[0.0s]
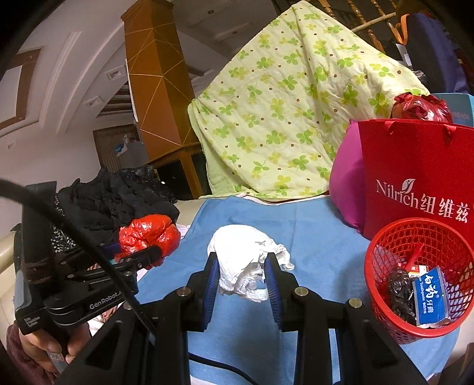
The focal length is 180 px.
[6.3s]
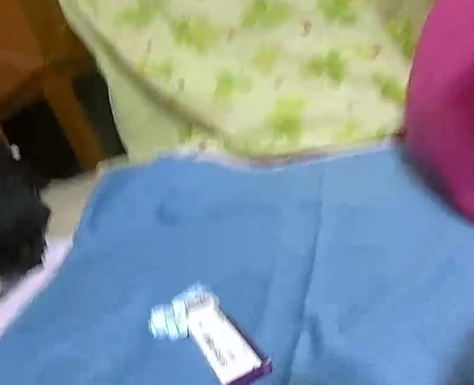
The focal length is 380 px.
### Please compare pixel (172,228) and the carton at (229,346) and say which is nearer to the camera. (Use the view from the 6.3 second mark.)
The carton at (229,346) sits closer.

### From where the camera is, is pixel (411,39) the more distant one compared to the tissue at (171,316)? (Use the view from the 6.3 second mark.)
Yes.

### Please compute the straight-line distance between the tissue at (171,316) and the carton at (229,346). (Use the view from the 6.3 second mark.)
About 0.093 m apart.

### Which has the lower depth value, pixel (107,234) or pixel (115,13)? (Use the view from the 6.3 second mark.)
Pixel (107,234), I think.

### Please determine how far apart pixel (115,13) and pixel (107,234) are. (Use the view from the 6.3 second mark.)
Straight line: 0.715 m.

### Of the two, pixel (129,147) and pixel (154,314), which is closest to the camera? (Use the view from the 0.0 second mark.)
Pixel (154,314) is in front.

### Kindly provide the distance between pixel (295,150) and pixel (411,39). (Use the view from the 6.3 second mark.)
Just about 0.394 m.

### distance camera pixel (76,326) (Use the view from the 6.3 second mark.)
Maybe 0.471 m.

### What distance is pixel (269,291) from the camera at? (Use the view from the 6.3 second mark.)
It's 0.398 m away.

